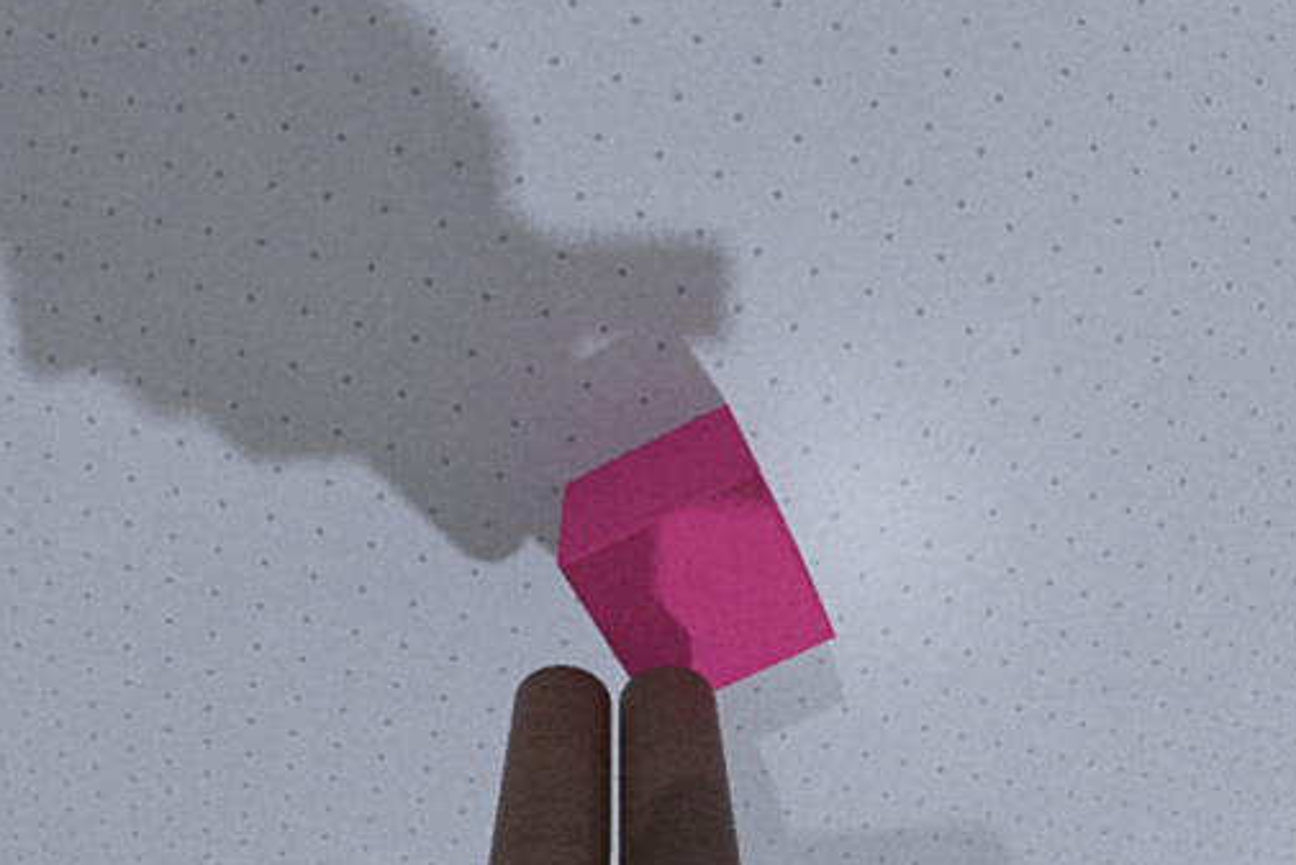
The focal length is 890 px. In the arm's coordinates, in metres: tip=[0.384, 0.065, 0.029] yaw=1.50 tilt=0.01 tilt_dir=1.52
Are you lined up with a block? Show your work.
Block: pixel (689, 558)
Where the gripper would land: (612, 592)
Offset right in the image ≈ 0.009 m
Offset up in the image ≈ 0.020 m
Image right, in the arm's axes = (cos(yaw), sin(yaw)) = (cos(1.50), sin(1.50)) = (0.071, 0.997)
Image up, in the arm's axes = (-sin(yaw), cos(yaw)) = (-0.997, 0.071)
Move = offset right × image right + offset up × image up = 0.009 × (0.071, 0.997) + 0.020 × (-0.997, 0.071) = (-0.019, 0.010) m
Goal = tip + move = (0.384, 0.065) + (-0.019, 0.010) = (0.365, 0.075) m
Length of the move = √((-0.019)² + 0.010²) = 0.021 m
Lined up (within 0.02 m)? 0.021 ≥ 0.02, so no
